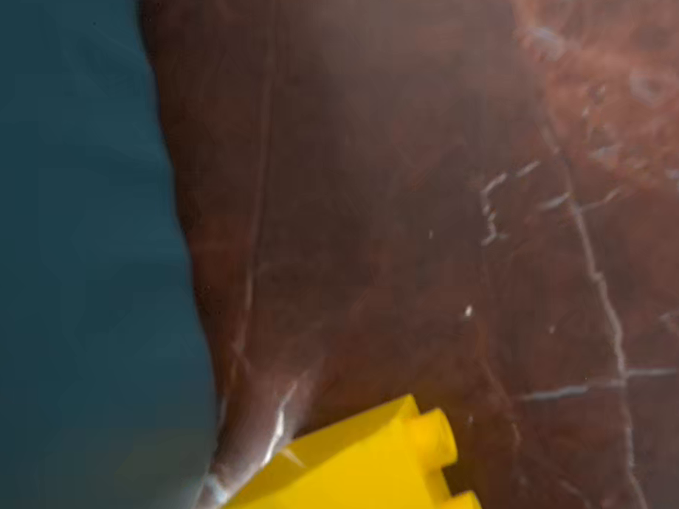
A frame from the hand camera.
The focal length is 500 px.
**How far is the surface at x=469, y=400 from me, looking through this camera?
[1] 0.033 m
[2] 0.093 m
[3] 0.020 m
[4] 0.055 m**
2

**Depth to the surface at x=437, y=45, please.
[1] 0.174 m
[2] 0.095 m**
2

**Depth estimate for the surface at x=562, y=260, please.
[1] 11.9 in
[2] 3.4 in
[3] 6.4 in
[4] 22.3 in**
2

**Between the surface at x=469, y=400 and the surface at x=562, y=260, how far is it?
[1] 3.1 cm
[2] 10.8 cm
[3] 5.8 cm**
1

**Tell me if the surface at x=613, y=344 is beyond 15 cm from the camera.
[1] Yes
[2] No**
2

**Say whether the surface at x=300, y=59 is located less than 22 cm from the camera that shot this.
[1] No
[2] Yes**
2

